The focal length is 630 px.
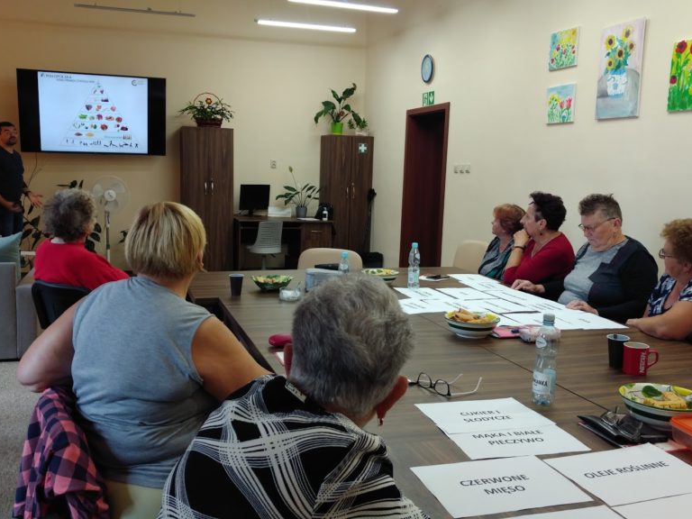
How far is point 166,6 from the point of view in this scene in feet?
25.7

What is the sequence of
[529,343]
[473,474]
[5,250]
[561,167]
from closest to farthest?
[473,474] → [529,343] → [5,250] → [561,167]

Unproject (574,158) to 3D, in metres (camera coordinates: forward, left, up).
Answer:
(4.87, -1.78, 0.79)

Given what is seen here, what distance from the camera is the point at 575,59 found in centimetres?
483

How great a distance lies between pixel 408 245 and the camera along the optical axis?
760 centimetres

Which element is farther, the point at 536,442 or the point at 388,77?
the point at 388,77

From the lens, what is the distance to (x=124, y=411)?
62.1 inches

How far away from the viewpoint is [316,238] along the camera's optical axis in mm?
8064

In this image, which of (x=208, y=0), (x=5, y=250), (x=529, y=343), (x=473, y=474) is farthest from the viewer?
(x=208, y=0)

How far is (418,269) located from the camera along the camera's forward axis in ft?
12.2

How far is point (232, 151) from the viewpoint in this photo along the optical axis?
7805 mm

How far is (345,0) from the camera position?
21.0 ft

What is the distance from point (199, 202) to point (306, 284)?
495 centimetres

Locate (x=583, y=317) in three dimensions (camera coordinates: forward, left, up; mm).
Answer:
(2833, -1074, -263)

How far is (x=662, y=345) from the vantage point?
2.41m

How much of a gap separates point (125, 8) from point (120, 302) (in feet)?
23.0

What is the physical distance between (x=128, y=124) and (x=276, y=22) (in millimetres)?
2231

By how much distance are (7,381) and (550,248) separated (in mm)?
3476

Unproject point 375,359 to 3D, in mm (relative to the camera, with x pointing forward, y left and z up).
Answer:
(1047, -49, -168)

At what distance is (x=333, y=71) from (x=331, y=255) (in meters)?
4.96

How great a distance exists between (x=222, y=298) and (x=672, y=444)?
212 centimetres

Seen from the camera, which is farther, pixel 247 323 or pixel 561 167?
pixel 561 167

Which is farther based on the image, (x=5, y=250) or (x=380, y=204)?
(x=380, y=204)
